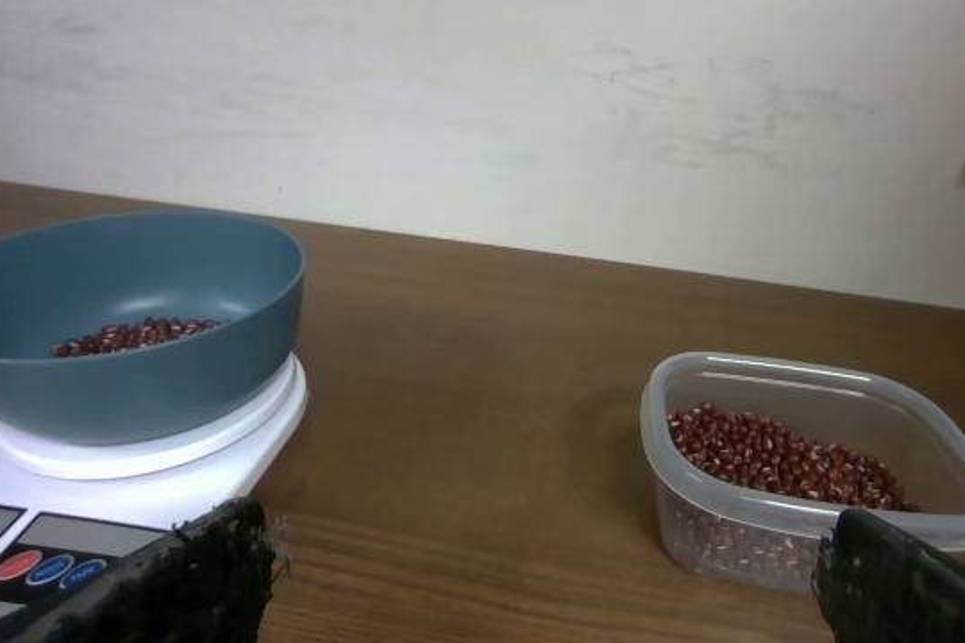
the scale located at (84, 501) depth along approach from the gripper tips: 13 centimetres
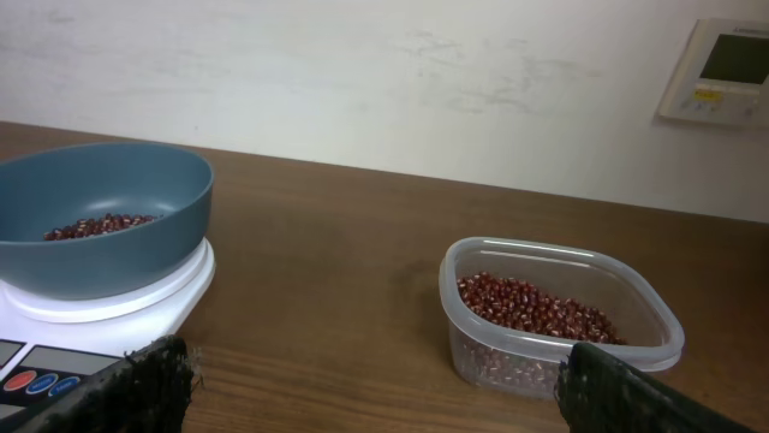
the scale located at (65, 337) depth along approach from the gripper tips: 13 centimetres
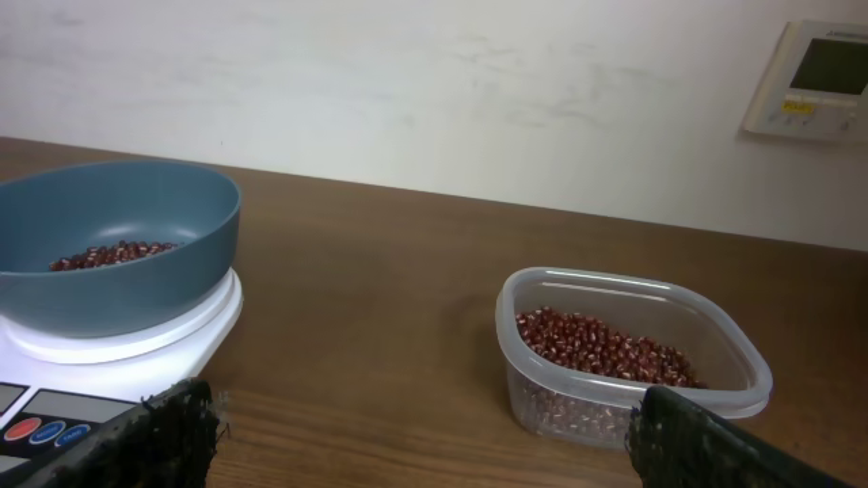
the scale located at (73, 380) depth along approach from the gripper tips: 13 centimetres
